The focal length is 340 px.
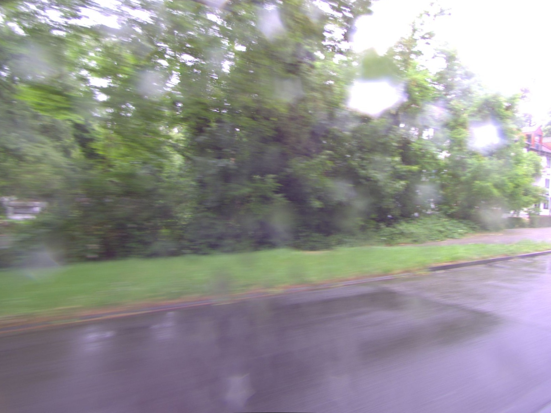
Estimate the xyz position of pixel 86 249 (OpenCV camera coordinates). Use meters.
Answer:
(-6.30, 1.37, 11.34)

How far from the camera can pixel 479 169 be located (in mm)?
17464

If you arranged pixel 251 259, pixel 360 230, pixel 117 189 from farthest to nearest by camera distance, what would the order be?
pixel 360 230, pixel 117 189, pixel 251 259

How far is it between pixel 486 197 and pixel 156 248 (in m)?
17.7

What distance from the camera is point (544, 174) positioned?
47.1m

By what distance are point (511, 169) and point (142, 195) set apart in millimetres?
19412

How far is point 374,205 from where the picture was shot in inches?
711

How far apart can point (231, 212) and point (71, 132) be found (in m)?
28.4

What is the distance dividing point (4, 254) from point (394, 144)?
1713 cm

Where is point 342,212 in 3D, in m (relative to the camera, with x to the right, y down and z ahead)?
(3.06, 0.26, 15.40)

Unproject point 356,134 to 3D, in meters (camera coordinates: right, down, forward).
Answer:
(3.66, -3.13, 15.41)

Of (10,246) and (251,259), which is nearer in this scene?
(251,259)

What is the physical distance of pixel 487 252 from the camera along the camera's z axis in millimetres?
10057

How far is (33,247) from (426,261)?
11.7 metres

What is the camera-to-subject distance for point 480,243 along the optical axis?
35.2ft

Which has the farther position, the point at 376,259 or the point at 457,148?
the point at 457,148

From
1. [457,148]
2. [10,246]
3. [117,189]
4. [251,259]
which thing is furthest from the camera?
[457,148]

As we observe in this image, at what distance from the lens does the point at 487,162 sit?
1873 cm

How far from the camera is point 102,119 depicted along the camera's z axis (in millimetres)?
12613

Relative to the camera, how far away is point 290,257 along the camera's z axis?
25.8ft

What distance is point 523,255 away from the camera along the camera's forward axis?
35.2 ft

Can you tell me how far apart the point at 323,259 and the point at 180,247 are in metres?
6.89
